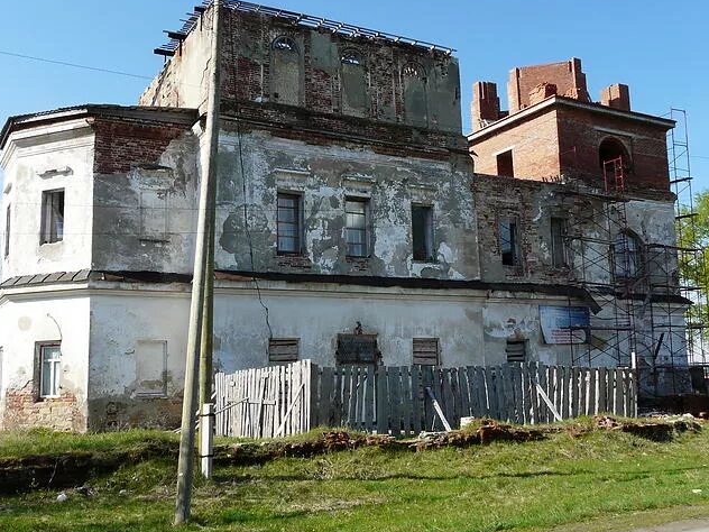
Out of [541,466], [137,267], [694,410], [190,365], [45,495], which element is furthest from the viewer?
[694,410]

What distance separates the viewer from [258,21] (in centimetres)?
2101

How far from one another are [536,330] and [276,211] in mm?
8978

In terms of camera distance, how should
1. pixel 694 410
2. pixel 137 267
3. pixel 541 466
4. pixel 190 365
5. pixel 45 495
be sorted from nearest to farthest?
pixel 190 365 → pixel 45 495 → pixel 541 466 → pixel 137 267 → pixel 694 410

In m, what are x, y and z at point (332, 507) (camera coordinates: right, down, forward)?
(-0.29, 3.18, 10.51)

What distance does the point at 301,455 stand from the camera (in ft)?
43.7

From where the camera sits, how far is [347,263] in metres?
21.3

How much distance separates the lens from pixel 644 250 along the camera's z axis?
2740 centimetres

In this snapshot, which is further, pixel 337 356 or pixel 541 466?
pixel 337 356

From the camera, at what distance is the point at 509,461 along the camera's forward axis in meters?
13.6

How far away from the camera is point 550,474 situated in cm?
1291

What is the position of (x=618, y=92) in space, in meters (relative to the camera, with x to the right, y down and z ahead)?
(9.93, -6.52, 29.84)

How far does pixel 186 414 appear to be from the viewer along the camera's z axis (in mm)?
9476

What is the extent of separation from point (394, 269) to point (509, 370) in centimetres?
562

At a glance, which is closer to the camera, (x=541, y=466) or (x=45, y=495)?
(x=45, y=495)

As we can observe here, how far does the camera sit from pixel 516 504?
1036cm

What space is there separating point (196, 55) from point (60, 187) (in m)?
5.25

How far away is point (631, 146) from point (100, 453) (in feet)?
72.9

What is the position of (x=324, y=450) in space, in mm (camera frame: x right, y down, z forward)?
(-504, 3123, 13522)

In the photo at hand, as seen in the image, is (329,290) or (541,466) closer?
(541,466)

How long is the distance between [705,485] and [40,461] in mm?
9814

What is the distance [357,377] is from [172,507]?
5.45 meters

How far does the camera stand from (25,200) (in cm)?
1969
